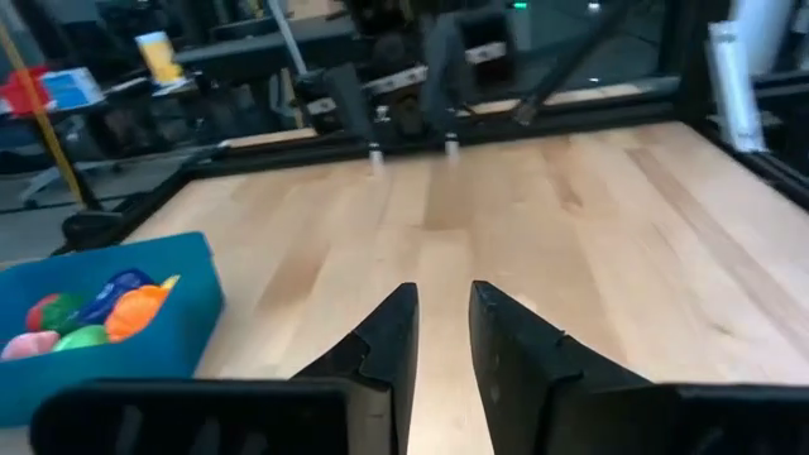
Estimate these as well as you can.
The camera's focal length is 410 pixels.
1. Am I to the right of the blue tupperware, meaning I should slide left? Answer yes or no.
yes
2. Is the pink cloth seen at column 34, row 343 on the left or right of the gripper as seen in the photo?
left
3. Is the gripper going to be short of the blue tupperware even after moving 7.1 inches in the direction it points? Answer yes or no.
no
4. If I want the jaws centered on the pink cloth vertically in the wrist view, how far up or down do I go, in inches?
4.5 down
